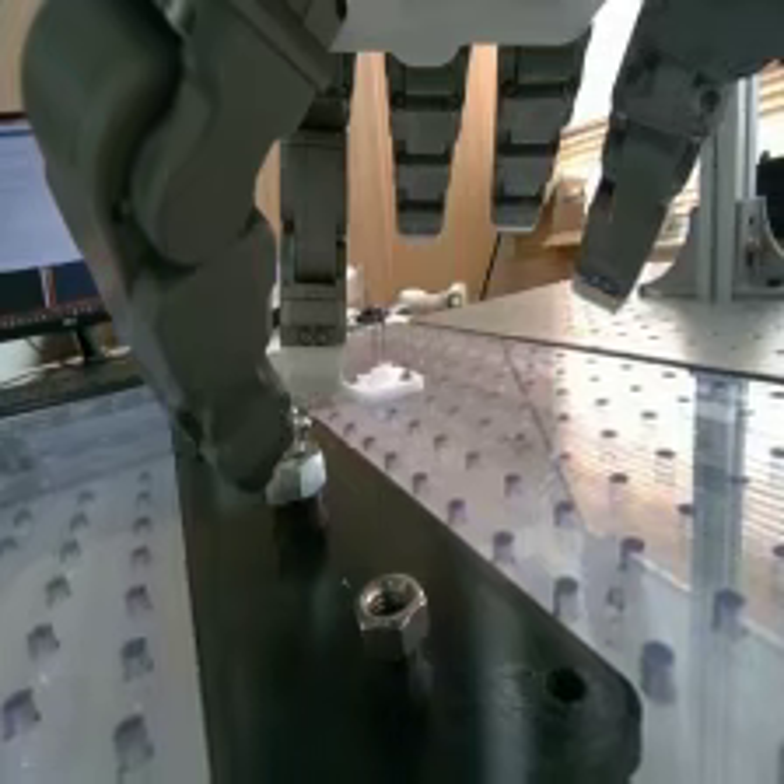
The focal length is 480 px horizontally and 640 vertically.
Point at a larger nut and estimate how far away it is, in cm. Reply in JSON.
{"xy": [393, 617], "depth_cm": 8.3}
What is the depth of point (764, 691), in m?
0.09
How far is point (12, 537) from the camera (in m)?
0.19
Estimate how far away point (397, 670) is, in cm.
8.9
